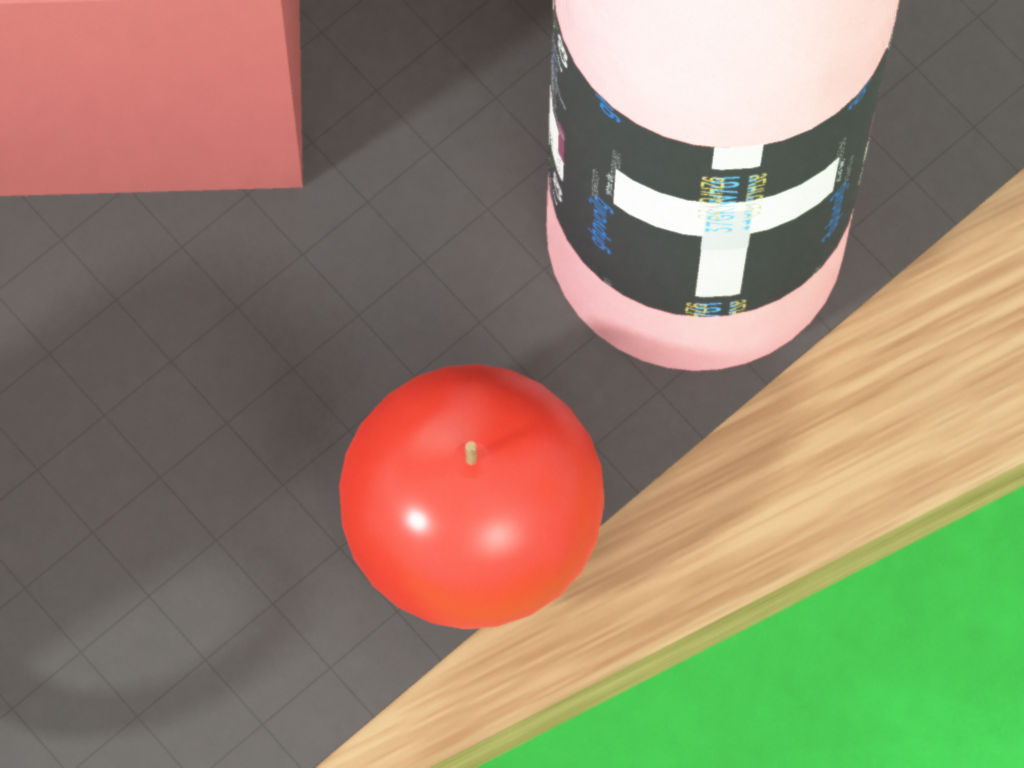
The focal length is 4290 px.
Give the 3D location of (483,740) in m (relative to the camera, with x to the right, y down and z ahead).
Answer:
(-0.007, 0.088, 1.053)

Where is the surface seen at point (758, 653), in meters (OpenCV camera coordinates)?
(0.097, 0.106, 1.686)

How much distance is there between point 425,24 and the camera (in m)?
1.11

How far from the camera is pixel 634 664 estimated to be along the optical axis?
41.75 inches

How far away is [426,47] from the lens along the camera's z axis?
1.11 meters

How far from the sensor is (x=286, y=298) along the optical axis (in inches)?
42.71

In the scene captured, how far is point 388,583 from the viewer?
3.356 feet

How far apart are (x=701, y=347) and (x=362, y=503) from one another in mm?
101

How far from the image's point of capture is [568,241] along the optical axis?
1.05 metres

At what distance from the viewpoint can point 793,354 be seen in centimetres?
108.1

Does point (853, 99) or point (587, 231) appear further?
point (587, 231)

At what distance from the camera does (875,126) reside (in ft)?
3.61

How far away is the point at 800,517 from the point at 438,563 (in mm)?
107

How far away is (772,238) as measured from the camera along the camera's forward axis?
99.7cm

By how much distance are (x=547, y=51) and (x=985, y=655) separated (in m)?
0.64

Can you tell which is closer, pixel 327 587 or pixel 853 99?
pixel 853 99

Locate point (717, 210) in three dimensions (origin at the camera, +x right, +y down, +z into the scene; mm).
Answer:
(47, -39, 973)

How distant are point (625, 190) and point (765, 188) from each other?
35 mm

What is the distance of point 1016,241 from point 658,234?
136 mm

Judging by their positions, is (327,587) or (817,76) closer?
(817,76)

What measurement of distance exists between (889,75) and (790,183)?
147 mm
